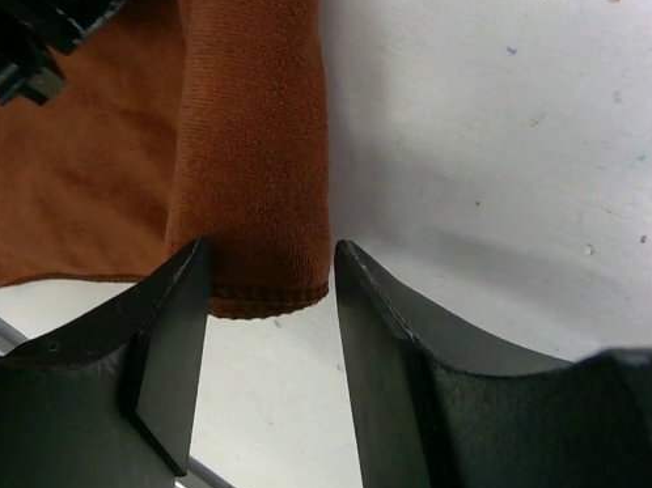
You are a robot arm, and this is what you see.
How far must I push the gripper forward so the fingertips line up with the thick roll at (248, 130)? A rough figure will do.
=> Something like 2 cm.
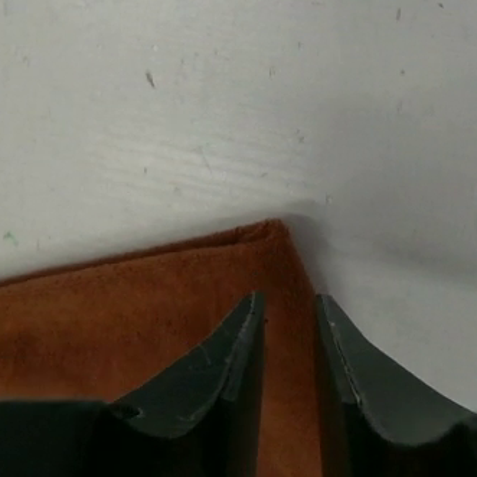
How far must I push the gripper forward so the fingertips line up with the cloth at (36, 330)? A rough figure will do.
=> Something like 3 cm.
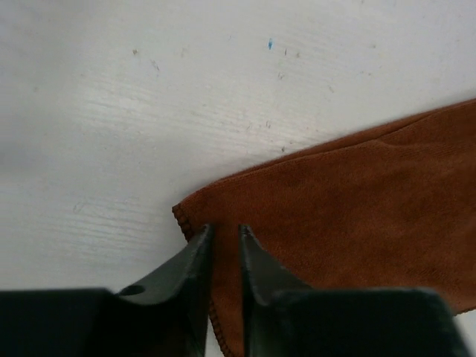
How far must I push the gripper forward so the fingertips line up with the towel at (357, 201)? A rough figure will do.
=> Something like 3 cm.
